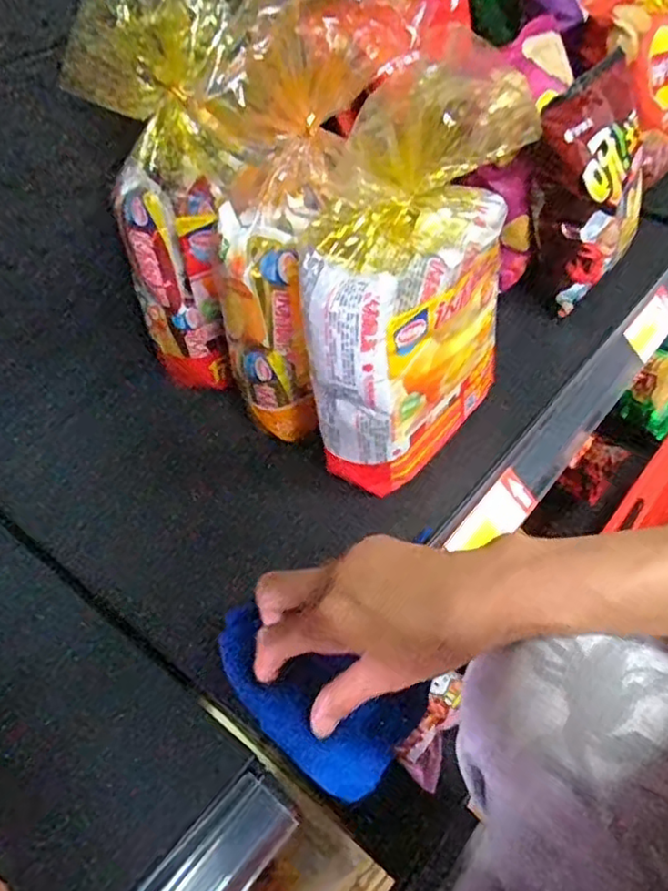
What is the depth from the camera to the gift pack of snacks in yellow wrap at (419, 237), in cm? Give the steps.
Opposite edges: (468, 33), (381, 496)
Real span across the view ≈ 32.1 cm
Span in pixels = √((468 − 381)² + (496 − 33)²) = 471 px
Focal length ≈ 640 px
Distance = focal length × real span / span in pixels = 640 × 32.1 / 471 = 43.6 cm
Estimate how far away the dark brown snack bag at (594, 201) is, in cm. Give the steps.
Opposite edges: (581, 75), (579, 302)
Real span across the view ≈ 21.2 cm
Span in pixels = √((581 − 579)² + (302 − 75)²) = 227 px
Distance = focal length × real span / span in pixels = 640 × 21.2 / 227 = 59.8 cm
